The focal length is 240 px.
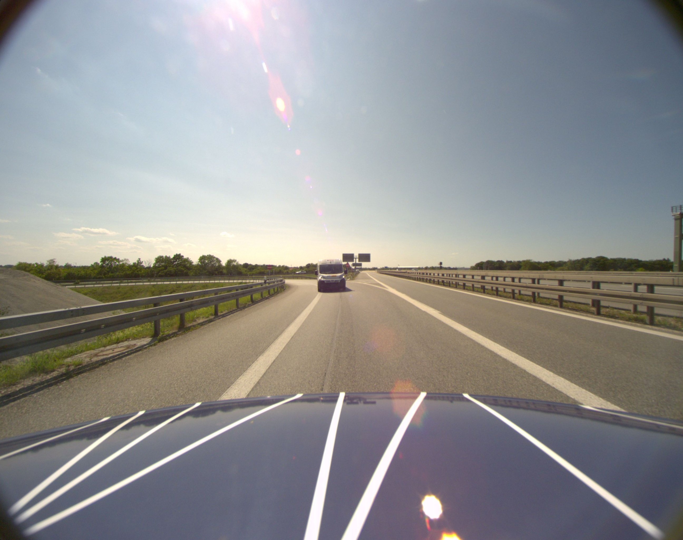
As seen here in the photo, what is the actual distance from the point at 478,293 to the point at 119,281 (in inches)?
3967

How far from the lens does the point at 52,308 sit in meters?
29.3

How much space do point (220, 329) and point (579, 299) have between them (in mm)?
11203

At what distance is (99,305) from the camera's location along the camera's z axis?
1464 inches

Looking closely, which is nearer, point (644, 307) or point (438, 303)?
point (644, 307)

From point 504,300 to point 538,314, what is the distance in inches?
173

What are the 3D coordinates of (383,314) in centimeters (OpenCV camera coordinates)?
(143, 149, 854)

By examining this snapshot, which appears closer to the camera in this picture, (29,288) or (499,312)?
(499,312)

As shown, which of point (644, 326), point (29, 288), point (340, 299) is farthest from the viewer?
point (29, 288)

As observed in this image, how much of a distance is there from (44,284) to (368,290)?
1815 inches

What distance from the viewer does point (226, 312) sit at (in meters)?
10.2

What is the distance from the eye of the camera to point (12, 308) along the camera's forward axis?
26.4 meters

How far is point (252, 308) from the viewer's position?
37.7 ft

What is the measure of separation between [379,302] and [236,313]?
650 centimetres

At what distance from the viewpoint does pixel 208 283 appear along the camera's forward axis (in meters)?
61.7

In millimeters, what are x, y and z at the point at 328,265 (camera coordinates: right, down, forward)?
(-1064, -546, 18221)

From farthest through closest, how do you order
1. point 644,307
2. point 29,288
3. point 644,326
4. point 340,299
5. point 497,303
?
point 29,288 → point 340,299 → point 497,303 → point 644,326 → point 644,307

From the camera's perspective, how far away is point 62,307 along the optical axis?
3047cm

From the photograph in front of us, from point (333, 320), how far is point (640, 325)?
8739 millimetres

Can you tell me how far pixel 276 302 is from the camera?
13.1 metres

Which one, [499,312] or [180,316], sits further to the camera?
[499,312]

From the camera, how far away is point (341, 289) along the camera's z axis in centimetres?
1724

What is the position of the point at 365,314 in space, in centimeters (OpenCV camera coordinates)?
(84, 151, 872)
